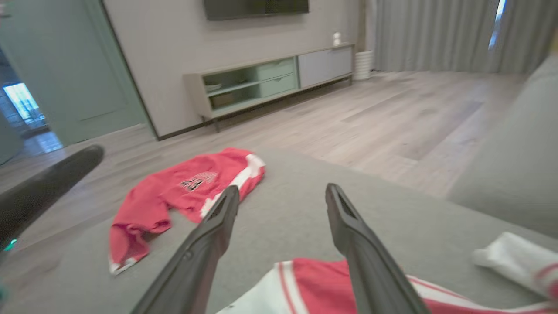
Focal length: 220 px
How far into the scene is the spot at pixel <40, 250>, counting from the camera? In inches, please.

36.2

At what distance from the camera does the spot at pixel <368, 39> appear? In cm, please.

312.1

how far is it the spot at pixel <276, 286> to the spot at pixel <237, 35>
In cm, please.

238.0

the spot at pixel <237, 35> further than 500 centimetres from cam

no

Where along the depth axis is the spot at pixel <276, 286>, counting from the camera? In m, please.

0.203

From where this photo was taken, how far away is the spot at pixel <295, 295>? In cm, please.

19.3

